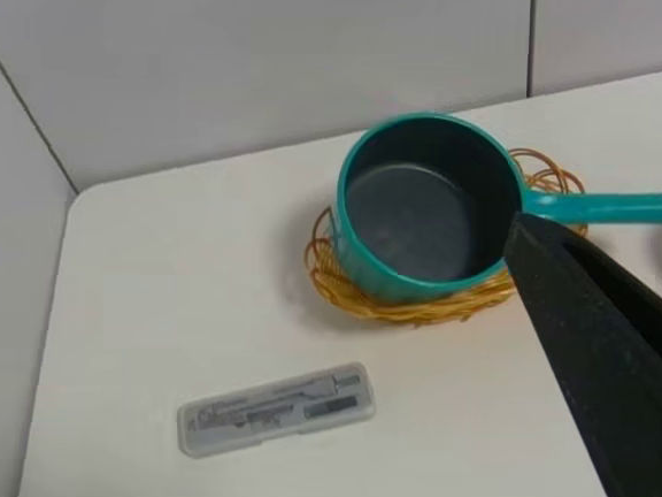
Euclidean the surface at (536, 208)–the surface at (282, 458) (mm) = 219
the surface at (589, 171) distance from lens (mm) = 590
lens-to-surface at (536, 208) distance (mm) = 479
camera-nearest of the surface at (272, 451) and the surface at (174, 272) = surface at (272, 451)
